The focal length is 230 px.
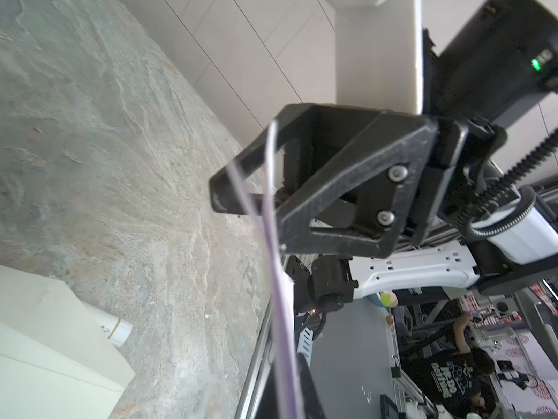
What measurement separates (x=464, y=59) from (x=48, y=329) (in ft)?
1.302

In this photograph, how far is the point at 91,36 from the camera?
0.416 meters

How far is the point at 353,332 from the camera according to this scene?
619mm

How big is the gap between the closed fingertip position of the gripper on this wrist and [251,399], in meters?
0.324

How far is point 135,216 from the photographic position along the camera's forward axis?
0.333 metres

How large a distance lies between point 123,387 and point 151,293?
0.096 metres

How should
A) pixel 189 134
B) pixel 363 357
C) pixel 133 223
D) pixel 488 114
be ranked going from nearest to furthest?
pixel 488 114
pixel 133 223
pixel 189 134
pixel 363 357

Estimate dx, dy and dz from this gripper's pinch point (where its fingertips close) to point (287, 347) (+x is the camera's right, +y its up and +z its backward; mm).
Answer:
(2, 8, 6)

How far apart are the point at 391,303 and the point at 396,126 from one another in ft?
2.844

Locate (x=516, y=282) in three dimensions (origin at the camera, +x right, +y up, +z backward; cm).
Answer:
(32.6, -9.3, -30.7)

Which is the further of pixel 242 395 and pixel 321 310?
pixel 321 310

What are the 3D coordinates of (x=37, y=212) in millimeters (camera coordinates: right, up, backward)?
(-262, -3, -258)

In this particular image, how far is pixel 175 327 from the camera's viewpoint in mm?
306

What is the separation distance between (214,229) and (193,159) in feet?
0.463

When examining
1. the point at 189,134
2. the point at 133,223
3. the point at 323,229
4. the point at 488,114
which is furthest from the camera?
the point at 189,134

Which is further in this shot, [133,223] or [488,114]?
[133,223]

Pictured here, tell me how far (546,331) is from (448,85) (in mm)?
578

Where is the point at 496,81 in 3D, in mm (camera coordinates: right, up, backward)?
(128, 70, -139)

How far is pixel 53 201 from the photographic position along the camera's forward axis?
273 millimetres

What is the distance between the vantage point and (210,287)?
370 millimetres

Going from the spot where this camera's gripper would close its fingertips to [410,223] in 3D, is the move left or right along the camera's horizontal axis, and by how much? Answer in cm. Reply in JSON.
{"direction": "right", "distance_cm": 7.3}

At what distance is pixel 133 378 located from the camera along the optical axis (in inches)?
9.87

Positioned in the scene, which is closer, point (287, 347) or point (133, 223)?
point (287, 347)

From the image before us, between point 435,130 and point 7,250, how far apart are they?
363 millimetres

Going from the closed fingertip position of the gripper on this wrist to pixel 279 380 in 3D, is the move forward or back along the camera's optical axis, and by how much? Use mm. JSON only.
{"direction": "back", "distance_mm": 22}

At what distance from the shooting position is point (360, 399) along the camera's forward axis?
516mm

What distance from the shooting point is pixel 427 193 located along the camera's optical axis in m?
0.120
